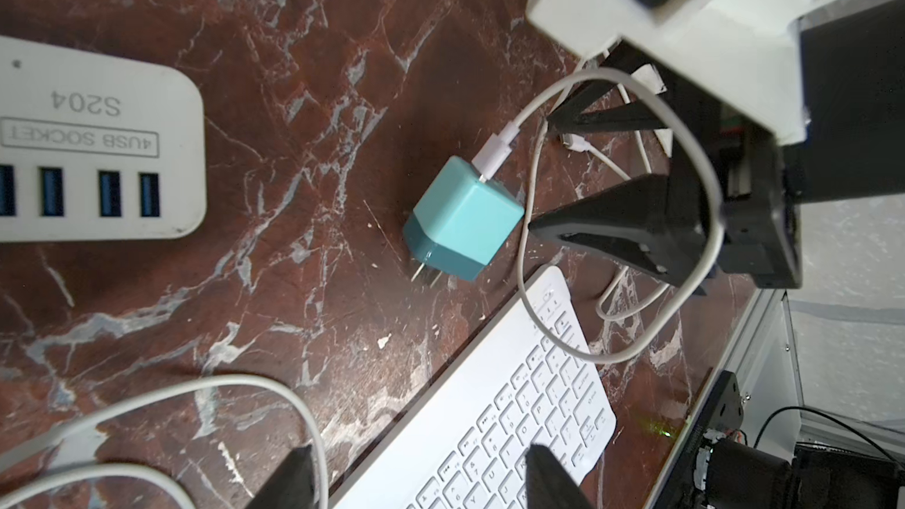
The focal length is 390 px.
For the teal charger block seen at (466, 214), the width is 1.7 in.
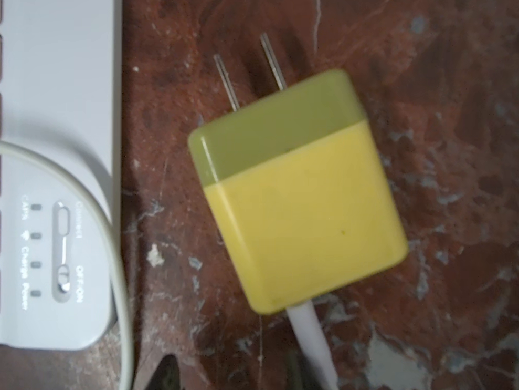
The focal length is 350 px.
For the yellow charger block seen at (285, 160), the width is 1.6 in.
